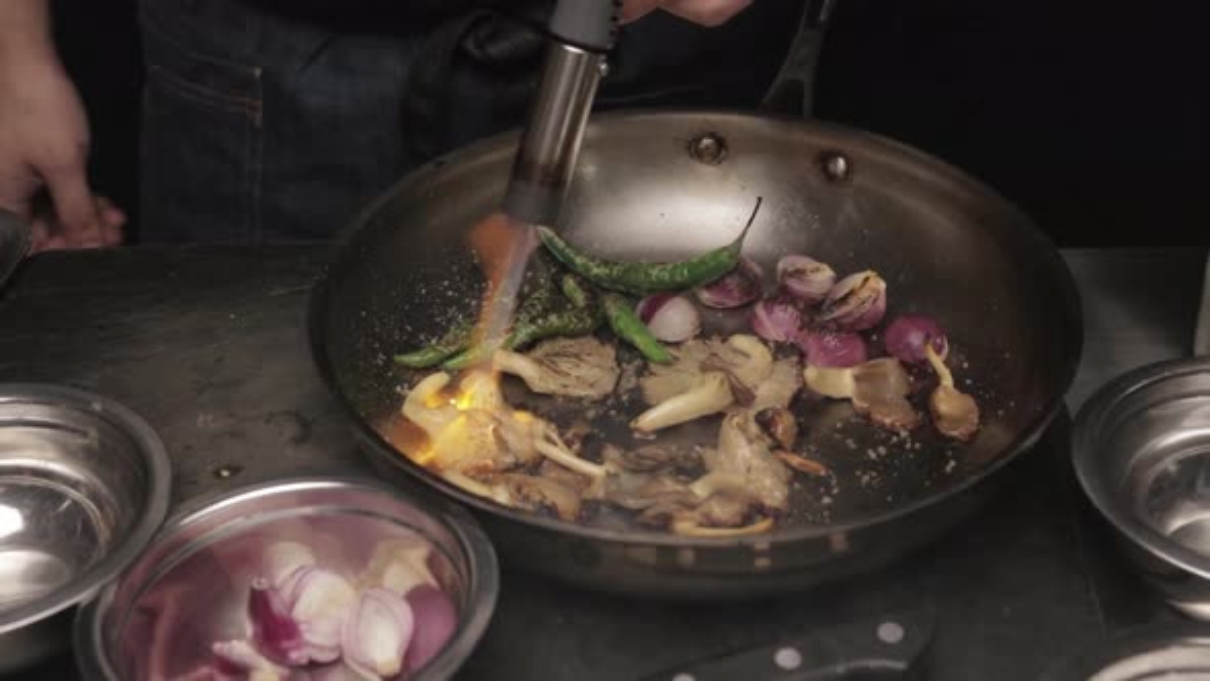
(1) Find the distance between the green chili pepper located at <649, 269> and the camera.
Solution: Its depth is about 0.790 metres.
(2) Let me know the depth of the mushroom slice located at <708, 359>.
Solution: Looks like 0.757 metres.
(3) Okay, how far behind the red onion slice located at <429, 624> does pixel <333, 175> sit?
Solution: 0.254 metres, approximately.
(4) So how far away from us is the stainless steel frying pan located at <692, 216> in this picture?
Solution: The stainless steel frying pan located at <692, 216> sits about 0.825 metres away.
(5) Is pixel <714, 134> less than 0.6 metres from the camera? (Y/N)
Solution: N.
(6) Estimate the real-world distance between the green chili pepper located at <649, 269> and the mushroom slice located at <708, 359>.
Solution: About 0.051 metres apart.
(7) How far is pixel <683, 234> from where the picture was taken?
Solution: Close to 0.821 metres.
